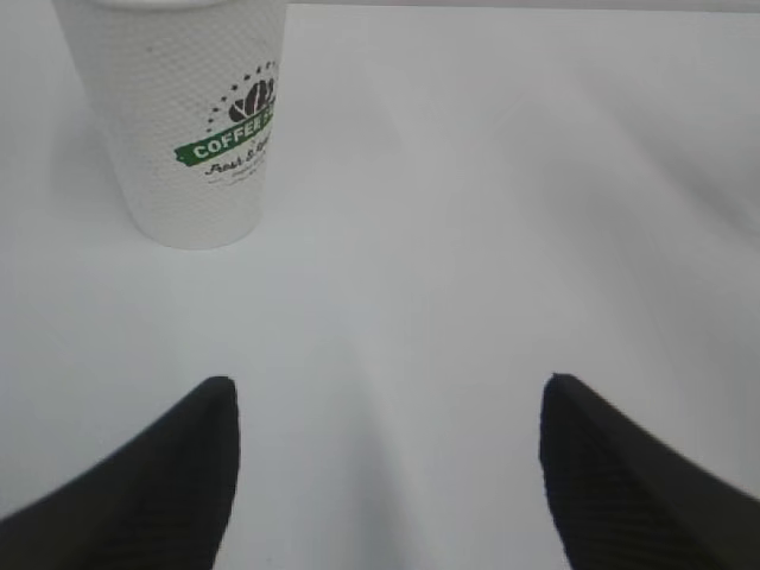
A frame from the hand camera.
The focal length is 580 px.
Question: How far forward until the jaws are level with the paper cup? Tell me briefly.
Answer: About 8.9 cm along the axis.

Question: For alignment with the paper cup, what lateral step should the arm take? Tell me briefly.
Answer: From here, 6.5 cm to the left.

